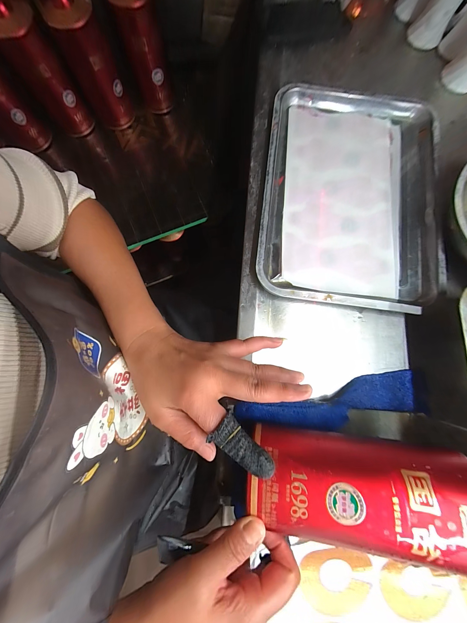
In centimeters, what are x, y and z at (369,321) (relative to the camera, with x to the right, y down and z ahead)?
(18.8, 1.4, 32.2)

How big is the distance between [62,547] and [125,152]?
668 mm

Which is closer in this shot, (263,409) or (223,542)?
(223,542)

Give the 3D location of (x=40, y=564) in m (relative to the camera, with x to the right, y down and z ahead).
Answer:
(-0.118, 0.154, 0.140)

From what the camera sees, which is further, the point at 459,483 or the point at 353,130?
the point at 353,130

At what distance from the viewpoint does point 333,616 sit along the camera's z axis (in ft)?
0.868

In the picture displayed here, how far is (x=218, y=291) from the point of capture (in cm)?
72.0

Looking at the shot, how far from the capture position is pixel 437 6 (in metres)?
0.371

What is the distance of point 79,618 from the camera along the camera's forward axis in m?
0.140

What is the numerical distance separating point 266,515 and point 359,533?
67 millimetres

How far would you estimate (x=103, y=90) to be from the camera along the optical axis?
1.528ft

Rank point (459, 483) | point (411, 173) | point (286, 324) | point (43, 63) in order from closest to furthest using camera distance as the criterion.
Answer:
point (459, 483), point (286, 324), point (411, 173), point (43, 63)

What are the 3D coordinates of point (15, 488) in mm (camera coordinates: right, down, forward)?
(-111, 89, 115)

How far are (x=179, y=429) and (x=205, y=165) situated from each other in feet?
1.771

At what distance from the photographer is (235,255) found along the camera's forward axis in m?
0.630

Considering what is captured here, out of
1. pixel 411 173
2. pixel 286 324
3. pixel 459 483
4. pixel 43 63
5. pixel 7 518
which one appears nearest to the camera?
pixel 7 518

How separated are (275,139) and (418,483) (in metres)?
0.428

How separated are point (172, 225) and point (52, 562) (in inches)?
18.86

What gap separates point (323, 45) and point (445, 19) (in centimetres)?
20.0

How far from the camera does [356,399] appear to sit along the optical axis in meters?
0.301

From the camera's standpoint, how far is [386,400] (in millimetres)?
304

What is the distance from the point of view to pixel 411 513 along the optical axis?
16.6cm

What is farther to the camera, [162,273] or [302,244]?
[162,273]
